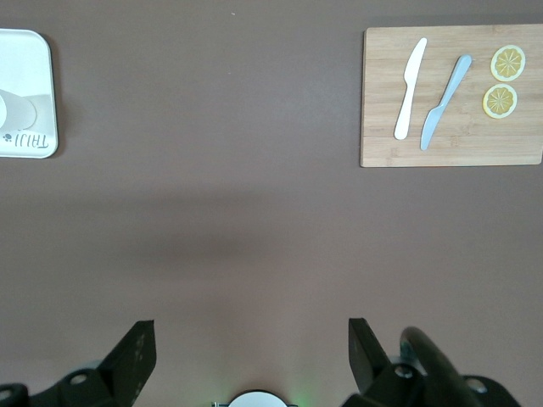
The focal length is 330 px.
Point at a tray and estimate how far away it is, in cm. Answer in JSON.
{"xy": [34, 93], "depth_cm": 58.5}
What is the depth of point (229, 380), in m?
0.702
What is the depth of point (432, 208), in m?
0.630
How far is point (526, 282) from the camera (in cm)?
65.8
